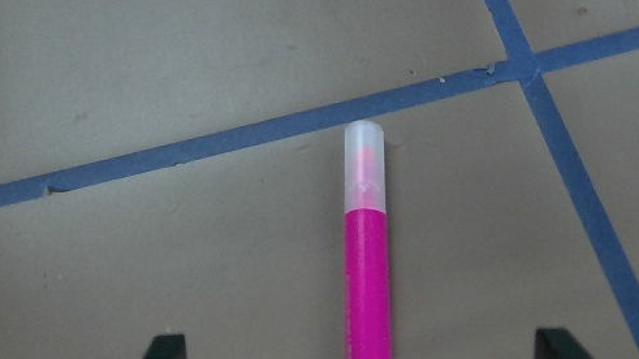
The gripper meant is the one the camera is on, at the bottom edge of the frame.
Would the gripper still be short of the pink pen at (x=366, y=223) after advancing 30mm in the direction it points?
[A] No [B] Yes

[B]

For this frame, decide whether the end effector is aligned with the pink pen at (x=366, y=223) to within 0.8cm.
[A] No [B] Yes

[A]

